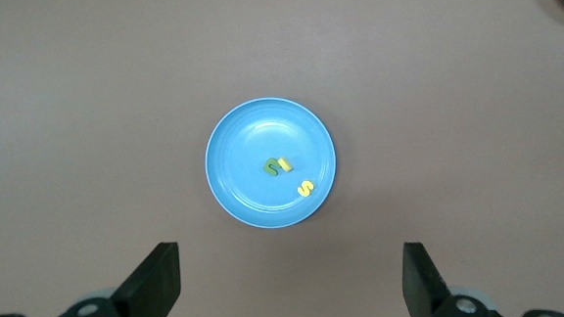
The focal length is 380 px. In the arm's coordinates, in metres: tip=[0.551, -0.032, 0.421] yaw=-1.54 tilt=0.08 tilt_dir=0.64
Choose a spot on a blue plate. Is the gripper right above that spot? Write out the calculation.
Blue plate: pixel (264, 129)
Where the gripper would land: (323, 142)
Error right in the picture ~ -0.091 m
Error up in the picture ~ 0.021 m
Picture right, in the arm's axes = (cos(yaw), sin(yaw)) = (cos(-1.54), sin(-1.54)) = (0.031, -1.000)
Picture up, in the arm's axes = (-sin(yaw), cos(yaw)) = (1.000, 0.031)
Move = error right * picture right + error up * picture up = -0.091 * (0.031, -1.000) + 0.021 * (1.000, 0.031) = (0.018, 0.092) m
Target = tip + move = (0.551, -0.032) + (0.018, 0.092) = (0.569, 0.060) m
Distance to move = sqrt(0.018**2 + 0.092**2) = 0.094 m
Lined up (within 0.02 m)? 0.094 >= 0.02, so no
